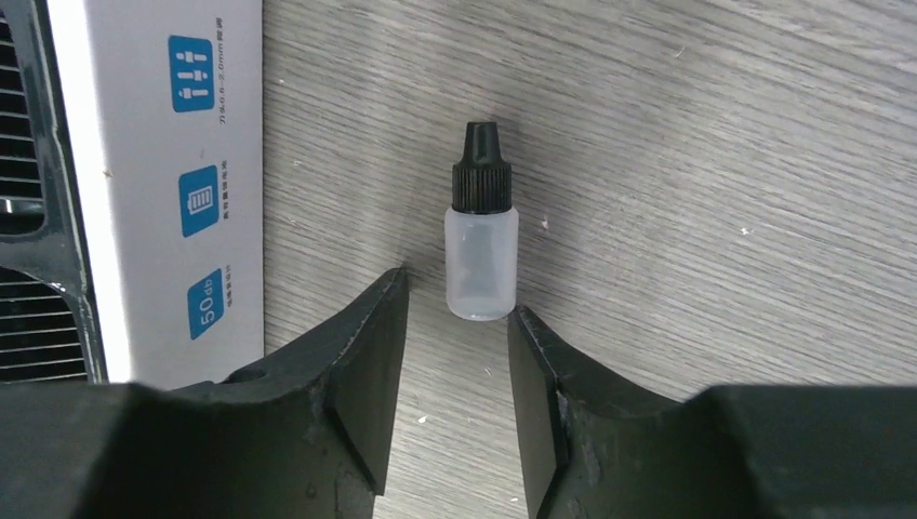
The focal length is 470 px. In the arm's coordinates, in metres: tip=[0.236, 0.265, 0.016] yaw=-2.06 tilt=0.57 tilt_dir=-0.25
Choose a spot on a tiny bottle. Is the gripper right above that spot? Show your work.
Tiny bottle: pixel (482, 215)
Where the gripper would land: (453, 308)
Offset right in the picture: about 0.011 m
Offset up in the picture: about 0.035 m
Picture right, in the arm's axes = (cos(yaw), sin(yaw)) = (cos(-2.06), sin(-2.06)) = (-0.470, -0.883)
Picture up, in the arm's axes = (-sin(yaw), cos(yaw)) = (0.883, -0.470)
Move = offset right * picture right + offset up * picture up = 0.011 * (-0.470, -0.883) + 0.035 * (0.883, -0.470) = (0.026, -0.026) m
Target = tip + move = (0.236, 0.265) + (0.026, -0.026) = (0.262, 0.239) m
Length of the move = sqrt(0.026^2 + (-0.026)^2) = 0.037 m
Lined up (within 0.02 m)? 0.037 >= 0.02, so no
